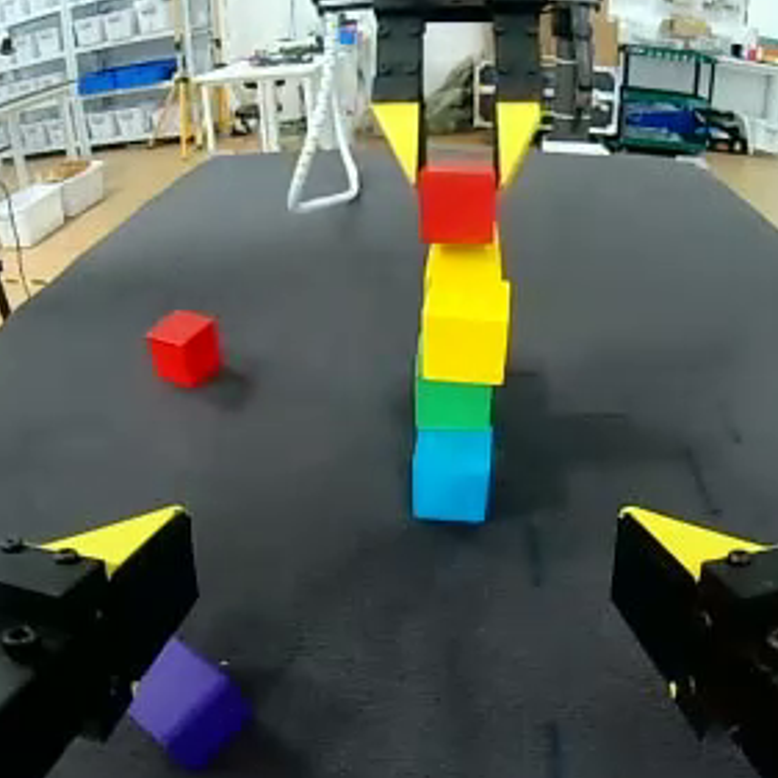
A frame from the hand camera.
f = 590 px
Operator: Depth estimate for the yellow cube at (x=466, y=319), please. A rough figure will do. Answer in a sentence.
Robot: By my estimate, the yellow cube at (x=466, y=319) is 20 centimetres from the camera.
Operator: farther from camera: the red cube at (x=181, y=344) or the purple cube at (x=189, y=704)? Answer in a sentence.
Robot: Of the red cube at (x=181, y=344) and the purple cube at (x=189, y=704), the one with the larger depth is the red cube.
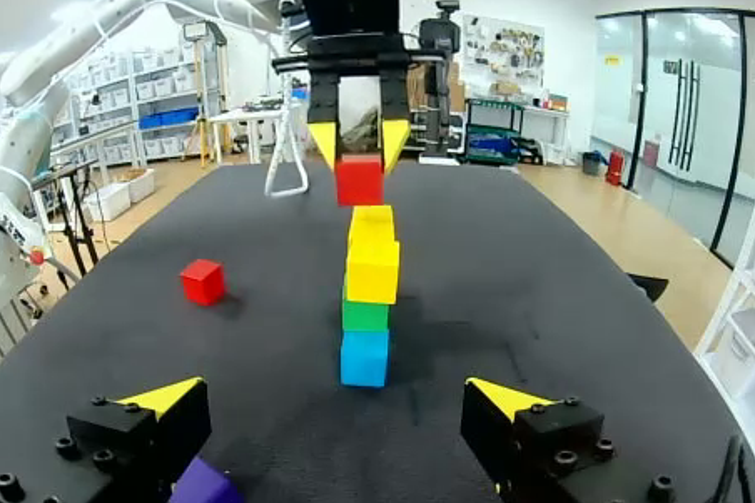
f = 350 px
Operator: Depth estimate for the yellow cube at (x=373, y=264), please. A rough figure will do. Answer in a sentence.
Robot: By my estimate, the yellow cube at (x=373, y=264) is 20 centimetres from the camera.
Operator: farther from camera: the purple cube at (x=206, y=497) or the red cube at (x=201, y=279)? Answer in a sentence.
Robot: Of the purple cube at (x=206, y=497) and the red cube at (x=201, y=279), the one with the larger depth is the red cube.
